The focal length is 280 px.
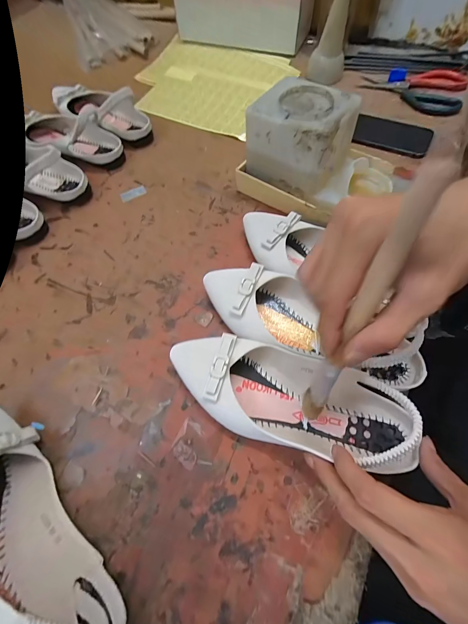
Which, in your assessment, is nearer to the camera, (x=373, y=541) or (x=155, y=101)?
(x=373, y=541)

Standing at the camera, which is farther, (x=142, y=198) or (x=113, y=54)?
(x=113, y=54)

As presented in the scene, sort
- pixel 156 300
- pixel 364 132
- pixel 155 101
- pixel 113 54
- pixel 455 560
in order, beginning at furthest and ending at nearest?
pixel 113 54 → pixel 155 101 → pixel 364 132 → pixel 156 300 → pixel 455 560

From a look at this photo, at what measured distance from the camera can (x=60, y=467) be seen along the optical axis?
0.940 ft

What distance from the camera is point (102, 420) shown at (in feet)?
1.005

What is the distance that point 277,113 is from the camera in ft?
1.139

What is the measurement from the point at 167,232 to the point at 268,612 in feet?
1.408

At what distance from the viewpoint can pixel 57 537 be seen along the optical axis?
25.3cm

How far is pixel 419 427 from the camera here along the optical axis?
22.0cm

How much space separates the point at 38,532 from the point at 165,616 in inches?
5.14

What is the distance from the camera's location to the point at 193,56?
62.8 cm

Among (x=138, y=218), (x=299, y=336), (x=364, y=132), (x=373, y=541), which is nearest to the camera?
(x=373, y=541)

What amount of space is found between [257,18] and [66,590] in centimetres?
90.1

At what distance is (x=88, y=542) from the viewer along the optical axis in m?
0.255

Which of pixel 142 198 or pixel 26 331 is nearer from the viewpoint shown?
pixel 26 331

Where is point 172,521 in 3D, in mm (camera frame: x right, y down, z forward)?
(-57, 194, 264)

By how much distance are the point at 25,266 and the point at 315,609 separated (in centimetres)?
50.5

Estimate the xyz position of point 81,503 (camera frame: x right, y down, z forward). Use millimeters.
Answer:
(-145, 183, 273)

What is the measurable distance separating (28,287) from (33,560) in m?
0.308

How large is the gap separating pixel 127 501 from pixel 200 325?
19.1 cm

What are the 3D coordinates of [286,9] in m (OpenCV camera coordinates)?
(0.100, -0.578, 0.544)

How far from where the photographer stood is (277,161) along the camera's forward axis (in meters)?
0.380

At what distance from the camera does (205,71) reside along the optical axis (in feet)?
1.982
